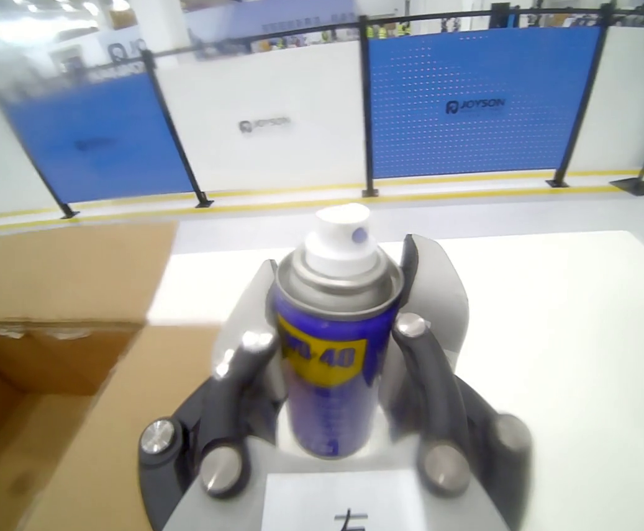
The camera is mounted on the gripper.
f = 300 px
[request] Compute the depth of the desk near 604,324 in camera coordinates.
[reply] 37.8 centimeters
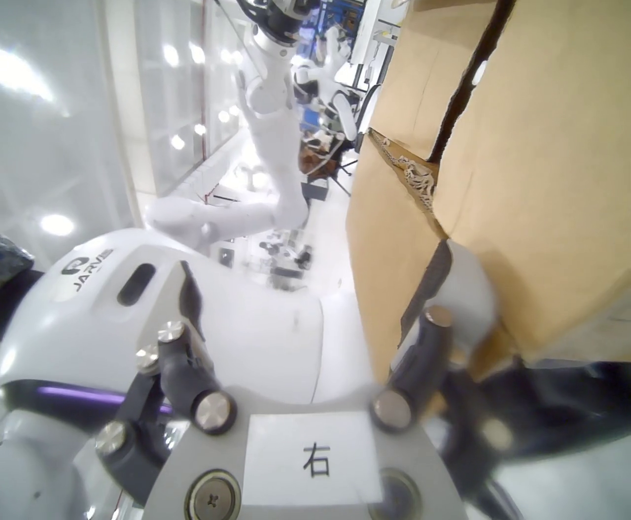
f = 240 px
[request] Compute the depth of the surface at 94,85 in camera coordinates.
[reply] 374.7 centimeters
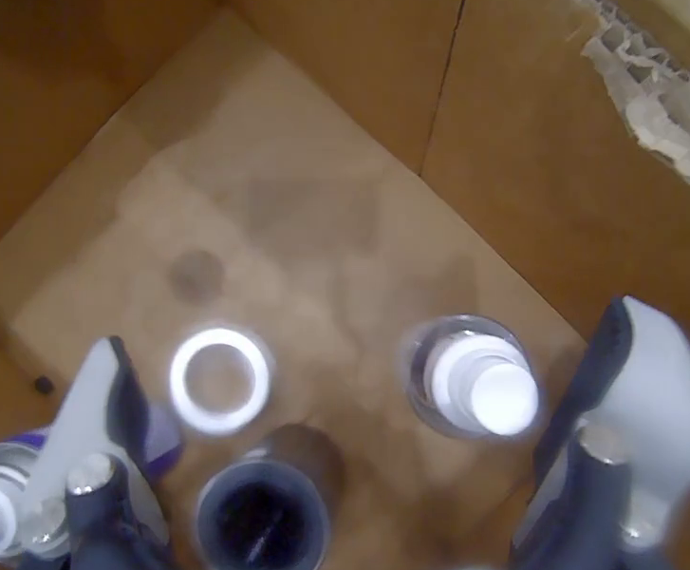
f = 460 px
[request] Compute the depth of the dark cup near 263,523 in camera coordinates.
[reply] 16.3 centimeters
